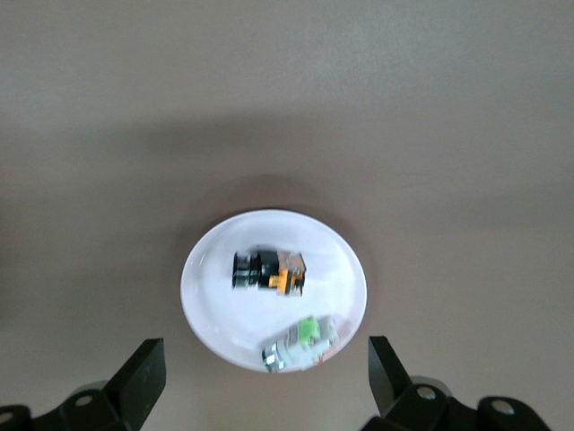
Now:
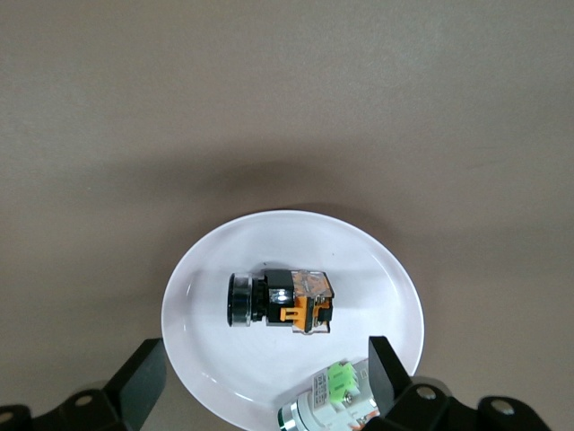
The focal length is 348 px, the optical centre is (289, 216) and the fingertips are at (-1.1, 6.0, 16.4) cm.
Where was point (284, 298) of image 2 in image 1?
[272, 271]
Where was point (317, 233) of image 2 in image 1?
[297, 227]
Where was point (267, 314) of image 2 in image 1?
[259, 282]
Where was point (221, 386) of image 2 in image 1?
[221, 333]
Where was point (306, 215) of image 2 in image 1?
[290, 214]
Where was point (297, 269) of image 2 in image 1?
[281, 251]
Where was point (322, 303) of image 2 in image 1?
[297, 276]
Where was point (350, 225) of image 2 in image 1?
[320, 223]
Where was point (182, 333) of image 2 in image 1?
[195, 293]
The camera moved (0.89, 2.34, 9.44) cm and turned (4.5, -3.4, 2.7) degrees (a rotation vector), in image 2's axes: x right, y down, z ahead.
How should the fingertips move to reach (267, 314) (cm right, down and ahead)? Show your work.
Same point in image 1: (259, 282)
Lens distortion: small
Without the rotation = (259, 282) rotated by (-4.5, 3.4, -2.7) degrees = (283, 311)
Parallax in x = 283 - 267 = 16 px
Pixels from centre = 283 - 289 = -6 px
Depth = (focal length * move right - pixels from centre * move ahead) / parallax = (348 * 0.89 - (-6) * 9.44) / 16 = (309.72 - (-56.64)) / 16 = 366.36 / 16 = 22.9 cm
Right of the camera = (x - centre x) * depth / focal length = (267 - 289) * 22.9 / 348 = -1.4 cm
Down from the camera = (y - centre y) * depth / focal length = (314 - 216) * 22.9 / 348 = 6.4 cm
Offset = (right, down, depth) - fingertips = (-1.4, 6.4, 22.9) - (-1.1, 6.0, 16.4) = (-0.3, 0.4, 6.5) cm
Between the fingers? no
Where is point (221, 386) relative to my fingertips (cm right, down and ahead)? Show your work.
Same point in image 1: (221, 333)
Lens distortion: small
Without the rotation = (221, 333) rotated by (-4.5, 3.4, -2.7) degrees = (247, 366)
Parallax in x = 247 - 221 = 26 px
Pixels from centre = 247 - 289 = -42 px
Depth = (focal length * move right - pixels from centre * move ahead) / parallax = (348 * 0.89 - (-42) * 9.44) / 26 = (309.72 - (-396.48)) / 26 = 706.2 / 26 = 27.2 cm
Right of the camera = (x - centre x) * depth / focal length = (221 - 289) * 27.2 / 348 = -5.3 cm
Down from the camera = (y - centre y) * depth / focal length = (386 - 216) * 27.2 / 348 = 13.3 cm
Offset = (right, down, depth) - fingertips = (-5.3, 13.3, 27.2) - (-1.1, 6.0, 16.4) = (-4.2, 7.3, 10.8) cm
Between the fingers? no
